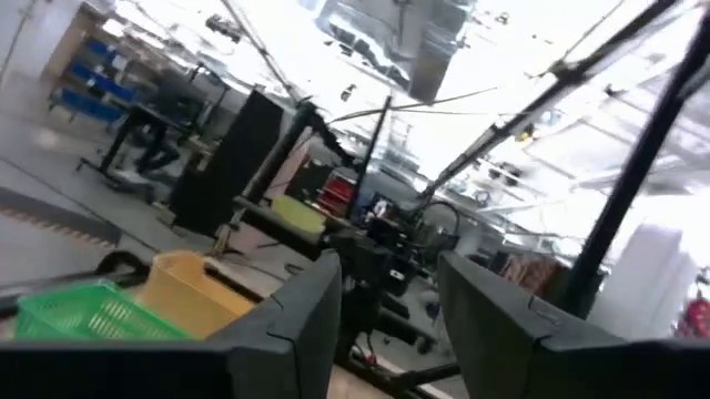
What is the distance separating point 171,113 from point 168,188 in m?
0.914

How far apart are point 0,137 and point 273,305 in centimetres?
499.1

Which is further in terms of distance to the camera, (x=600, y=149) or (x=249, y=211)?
(x=600, y=149)

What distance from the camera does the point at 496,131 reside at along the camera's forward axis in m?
4.216

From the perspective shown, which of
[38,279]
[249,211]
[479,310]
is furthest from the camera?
[38,279]

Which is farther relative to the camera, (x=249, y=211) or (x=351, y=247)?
(x=249, y=211)

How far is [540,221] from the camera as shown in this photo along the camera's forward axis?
4543mm

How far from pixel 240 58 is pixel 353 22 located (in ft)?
4.898

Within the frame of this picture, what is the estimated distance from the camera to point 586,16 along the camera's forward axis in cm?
297.1

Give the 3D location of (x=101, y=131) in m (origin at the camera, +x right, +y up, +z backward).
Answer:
(-3.399, 0.948, -4.709)

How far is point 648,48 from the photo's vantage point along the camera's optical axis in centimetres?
289.6

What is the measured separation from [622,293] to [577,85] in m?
1.908

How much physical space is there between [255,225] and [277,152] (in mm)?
261

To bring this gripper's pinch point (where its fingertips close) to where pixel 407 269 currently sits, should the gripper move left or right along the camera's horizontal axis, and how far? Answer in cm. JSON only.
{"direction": "right", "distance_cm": 6.9}

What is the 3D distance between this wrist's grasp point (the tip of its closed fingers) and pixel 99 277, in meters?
0.670

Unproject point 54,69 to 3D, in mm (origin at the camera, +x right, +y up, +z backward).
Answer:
(-3900, 1720, -4571)

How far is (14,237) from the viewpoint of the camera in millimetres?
2111

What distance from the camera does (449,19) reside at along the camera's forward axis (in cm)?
353.4

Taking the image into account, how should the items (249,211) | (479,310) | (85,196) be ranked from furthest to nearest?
(85,196), (249,211), (479,310)

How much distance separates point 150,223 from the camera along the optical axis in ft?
11.387

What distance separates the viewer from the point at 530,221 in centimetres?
456.7

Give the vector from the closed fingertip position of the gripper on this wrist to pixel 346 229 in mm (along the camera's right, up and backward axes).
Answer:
(-30, -28, -520)

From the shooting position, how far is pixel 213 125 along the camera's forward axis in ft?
14.844

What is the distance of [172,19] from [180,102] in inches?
46.38

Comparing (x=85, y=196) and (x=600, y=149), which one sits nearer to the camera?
(x=85, y=196)

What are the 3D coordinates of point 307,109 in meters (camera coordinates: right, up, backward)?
(-0.159, 0.296, -1.135)

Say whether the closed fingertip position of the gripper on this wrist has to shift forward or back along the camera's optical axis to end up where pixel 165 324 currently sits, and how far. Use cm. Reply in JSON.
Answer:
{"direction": "forward", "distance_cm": 33.5}
